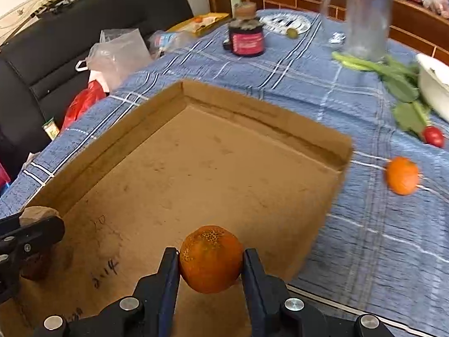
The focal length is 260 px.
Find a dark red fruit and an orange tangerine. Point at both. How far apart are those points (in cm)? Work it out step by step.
Dark red fruit: at (35, 268), depth ≈ 17.6 cm
Orange tangerine: at (211, 258), depth ≈ 10.4 cm
Difference in the image plane ≈ 15.5 cm
Depth difference = 17.6 - 10.4 = 7.2 cm
Straight-line distance = √(difference in the image plane² + depth difference²) = √(15.5² + 7.2²) = 17.1 cm
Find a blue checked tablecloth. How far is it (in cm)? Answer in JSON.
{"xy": [399, 268], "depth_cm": 15.2}
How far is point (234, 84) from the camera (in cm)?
30.3
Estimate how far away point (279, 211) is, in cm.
19.9
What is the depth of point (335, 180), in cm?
20.9
